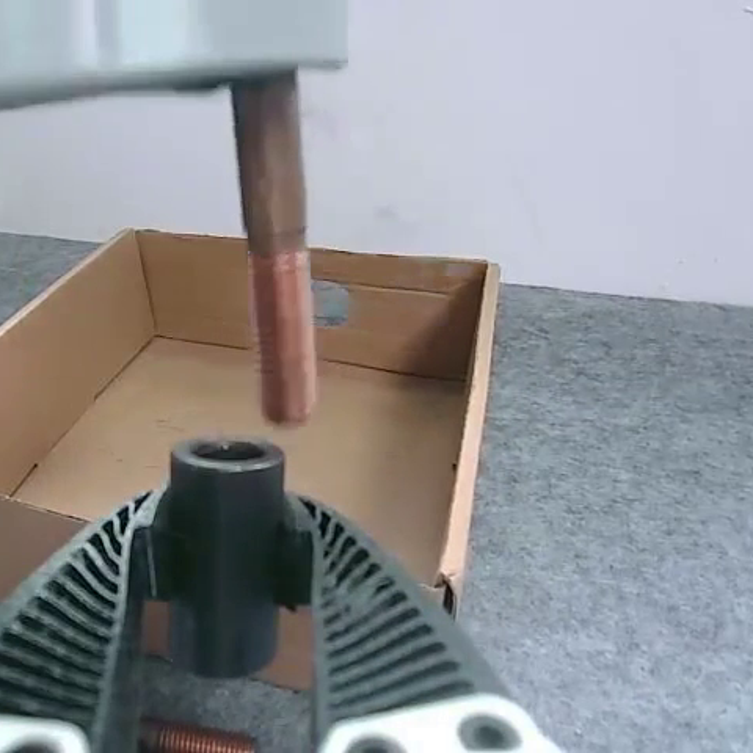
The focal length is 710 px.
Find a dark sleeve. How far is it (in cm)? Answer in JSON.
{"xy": [223, 549], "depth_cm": 11.2}
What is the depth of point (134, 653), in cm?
9.5
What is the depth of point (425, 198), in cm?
43.4
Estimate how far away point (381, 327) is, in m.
0.351
